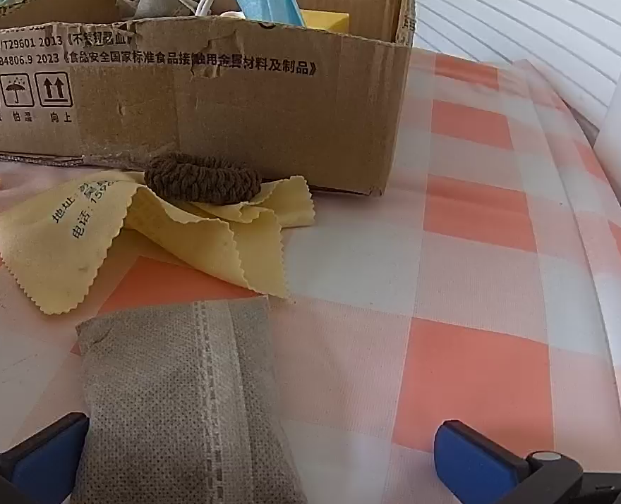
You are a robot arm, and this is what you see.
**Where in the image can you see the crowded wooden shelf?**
Not found

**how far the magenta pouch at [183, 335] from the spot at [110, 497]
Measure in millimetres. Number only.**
Not in this picture

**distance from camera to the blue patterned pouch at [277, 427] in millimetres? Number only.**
Not in view

**What's the depth of the cloth at [172, 234] in this frame in millimetres? Number only.**
195

**What depth does the camera see the cardboard box at [172, 100] at in millimetres? Number only.**
225

**Give the pixel coordinates of the pouch.**
[190, 424]

**Point to the table.**
[497, 311]

